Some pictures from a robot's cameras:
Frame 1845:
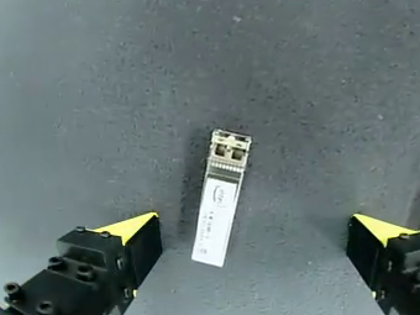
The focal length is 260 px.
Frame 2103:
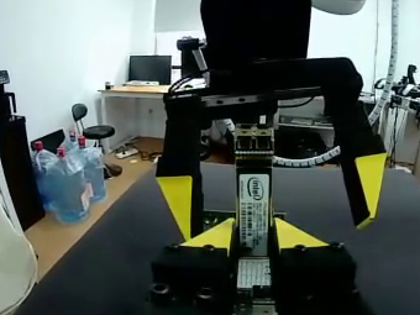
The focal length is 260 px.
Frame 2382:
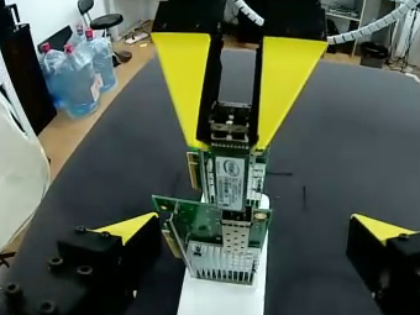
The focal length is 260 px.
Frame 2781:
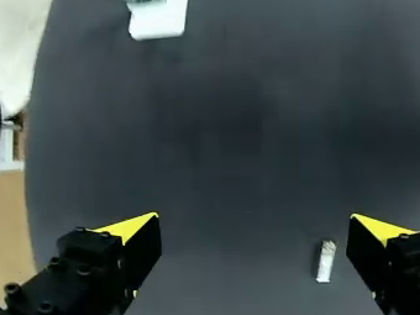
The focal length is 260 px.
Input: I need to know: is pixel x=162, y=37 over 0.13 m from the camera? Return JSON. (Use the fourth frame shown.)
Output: {"estimate": true}
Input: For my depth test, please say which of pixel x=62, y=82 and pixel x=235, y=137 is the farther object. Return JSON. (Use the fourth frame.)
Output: {"estimate": "pixel x=62, y=82"}
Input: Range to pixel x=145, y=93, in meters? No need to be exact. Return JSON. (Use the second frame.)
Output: {"estimate_m": 2.50}
